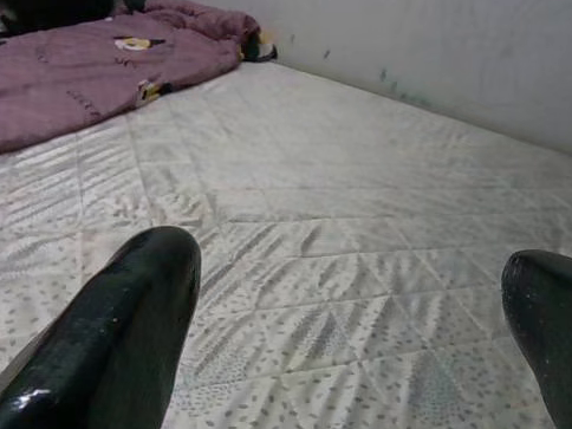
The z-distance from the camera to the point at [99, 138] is 90.9 cm.
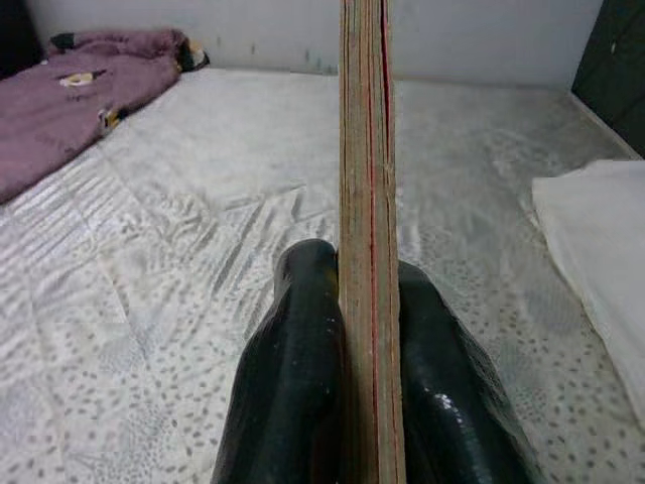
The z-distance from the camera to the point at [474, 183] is 79.7 cm.
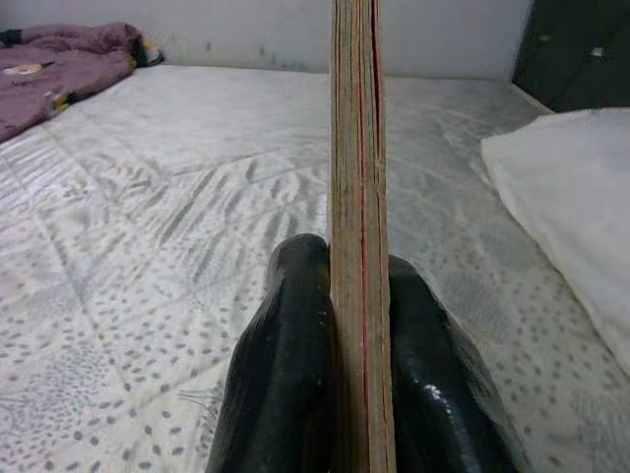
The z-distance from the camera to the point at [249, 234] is 53.2 cm.
